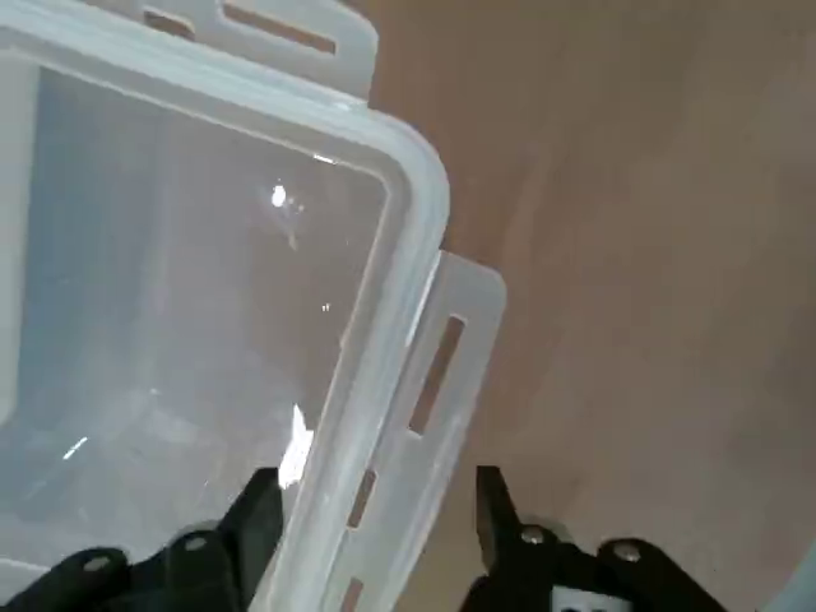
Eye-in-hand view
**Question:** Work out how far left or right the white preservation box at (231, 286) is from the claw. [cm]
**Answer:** I'd say 8.5 centimetres left.

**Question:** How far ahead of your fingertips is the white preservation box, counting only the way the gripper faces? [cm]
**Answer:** Roughly 11.0 centimetres ahead of the tips.

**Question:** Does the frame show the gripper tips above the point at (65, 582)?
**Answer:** Yes.

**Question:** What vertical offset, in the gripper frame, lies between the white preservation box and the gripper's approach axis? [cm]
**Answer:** The white preservation box is 5.4 centimetres up.

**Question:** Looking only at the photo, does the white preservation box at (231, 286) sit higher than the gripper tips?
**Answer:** Yes.

